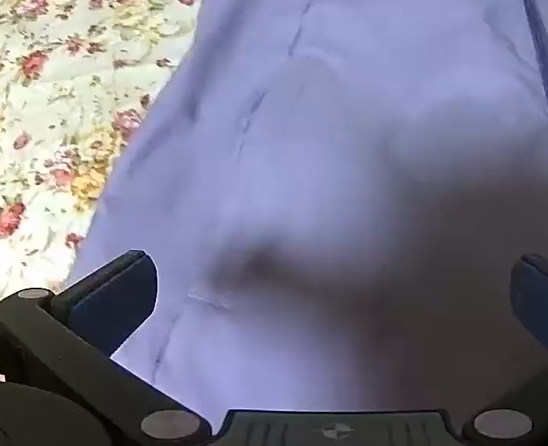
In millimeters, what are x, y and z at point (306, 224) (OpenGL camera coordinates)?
(13, -1, -218)

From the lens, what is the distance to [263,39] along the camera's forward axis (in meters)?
0.30

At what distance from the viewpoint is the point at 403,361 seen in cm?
18.6

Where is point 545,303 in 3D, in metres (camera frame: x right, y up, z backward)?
(0.058, -0.019, -0.112)

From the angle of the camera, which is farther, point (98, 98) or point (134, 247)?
point (98, 98)

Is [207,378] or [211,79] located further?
[211,79]

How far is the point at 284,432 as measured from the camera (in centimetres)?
6.4

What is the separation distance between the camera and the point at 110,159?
294 mm

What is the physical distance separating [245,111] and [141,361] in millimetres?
127

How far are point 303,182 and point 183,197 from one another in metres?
0.06

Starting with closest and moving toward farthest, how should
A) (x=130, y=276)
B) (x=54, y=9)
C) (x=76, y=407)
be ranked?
(x=76, y=407) < (x=130, y=276) < (x=54, y=9)

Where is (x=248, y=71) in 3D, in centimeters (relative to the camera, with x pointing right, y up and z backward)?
(-1.4, 7.8, -28.7)

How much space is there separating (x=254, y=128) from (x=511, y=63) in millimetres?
142

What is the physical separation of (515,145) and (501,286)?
3.15 inches

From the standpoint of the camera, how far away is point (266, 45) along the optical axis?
0.30 meters

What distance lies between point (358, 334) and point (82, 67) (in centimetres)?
24.9

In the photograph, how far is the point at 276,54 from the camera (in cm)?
29.3

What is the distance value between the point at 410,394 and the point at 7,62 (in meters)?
0.33

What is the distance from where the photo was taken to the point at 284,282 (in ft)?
0.69

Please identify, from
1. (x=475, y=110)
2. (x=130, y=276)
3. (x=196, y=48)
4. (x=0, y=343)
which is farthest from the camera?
(x=196, y=48)

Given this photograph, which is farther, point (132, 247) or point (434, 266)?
point (132, 247)

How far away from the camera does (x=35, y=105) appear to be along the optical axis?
12.80 inches

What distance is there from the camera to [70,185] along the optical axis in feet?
0.94
